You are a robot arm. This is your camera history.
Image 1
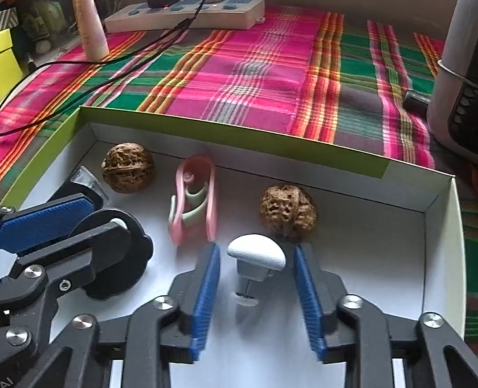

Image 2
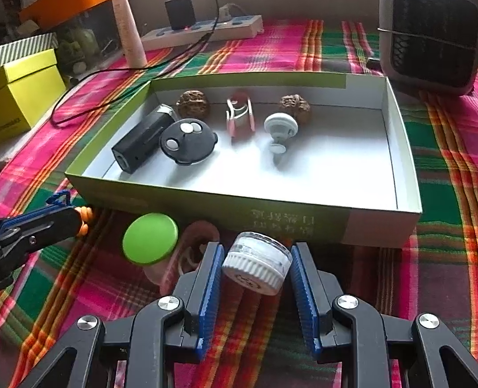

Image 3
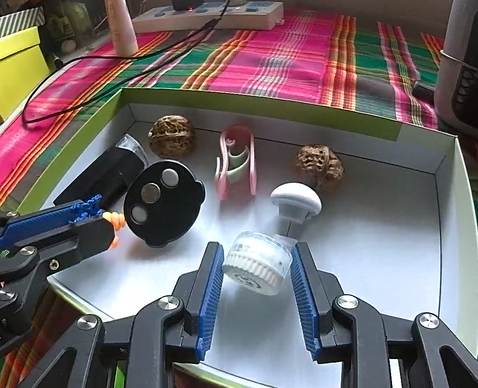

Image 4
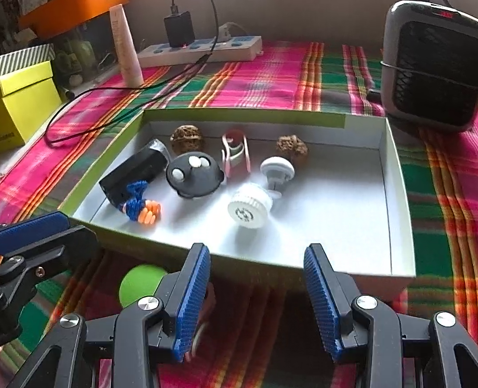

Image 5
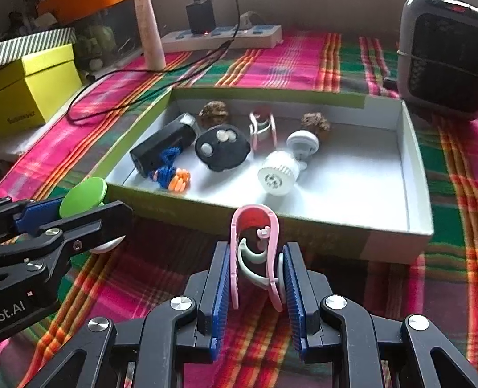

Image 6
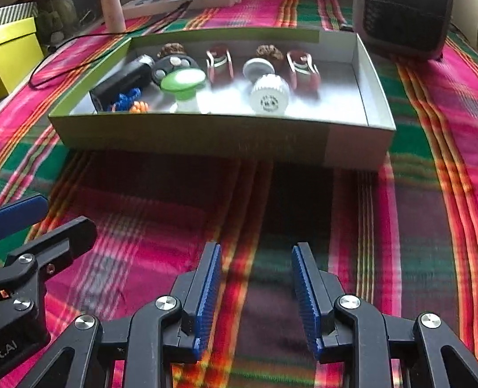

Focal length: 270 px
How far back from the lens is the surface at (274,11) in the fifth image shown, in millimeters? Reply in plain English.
Approximately 502 mm.
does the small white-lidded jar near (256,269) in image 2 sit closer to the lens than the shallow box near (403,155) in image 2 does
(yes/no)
yes
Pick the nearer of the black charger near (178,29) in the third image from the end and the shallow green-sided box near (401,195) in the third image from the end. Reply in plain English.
The shallow green-sided box, I think.
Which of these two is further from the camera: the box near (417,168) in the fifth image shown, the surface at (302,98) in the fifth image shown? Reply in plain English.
The surface at (302,98) in the fifth image shown is the more distant one.
